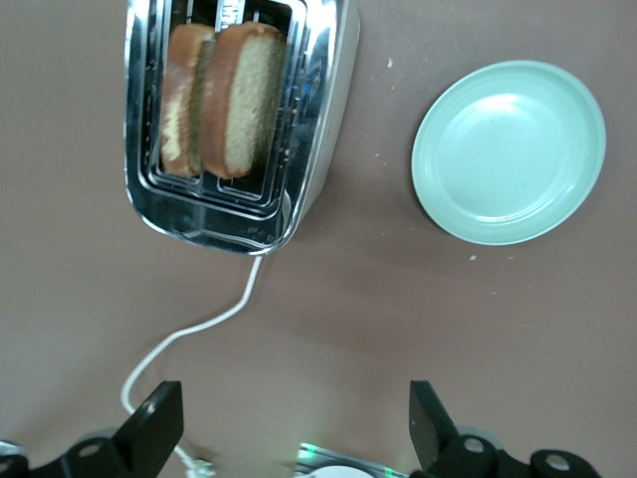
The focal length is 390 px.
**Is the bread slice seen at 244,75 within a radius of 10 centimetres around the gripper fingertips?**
Nope

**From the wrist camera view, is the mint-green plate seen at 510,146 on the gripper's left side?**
Nope

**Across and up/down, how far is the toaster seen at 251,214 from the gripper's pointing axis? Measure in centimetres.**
In the tool frame, pointing the fingers straight at the toaster seen at 251,214 calls for a shift of 5 centimetres left and 7 centimetres up.

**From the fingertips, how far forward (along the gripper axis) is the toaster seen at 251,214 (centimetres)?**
I'd say 16 centimetres.

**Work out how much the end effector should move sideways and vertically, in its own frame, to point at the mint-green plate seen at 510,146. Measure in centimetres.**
It's 22 centimetres right and 15 centimetres up.

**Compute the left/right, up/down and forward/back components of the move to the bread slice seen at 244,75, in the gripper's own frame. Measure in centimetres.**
It's 4 centimetres left, 16 centimetres up and 10 centimetres forward.

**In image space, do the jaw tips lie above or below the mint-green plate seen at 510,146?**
The jaw tips appear below the mint-green plate seen at 510,146 in the picture.

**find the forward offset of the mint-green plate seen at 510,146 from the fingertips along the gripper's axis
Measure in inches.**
11 inches from the fingertips.

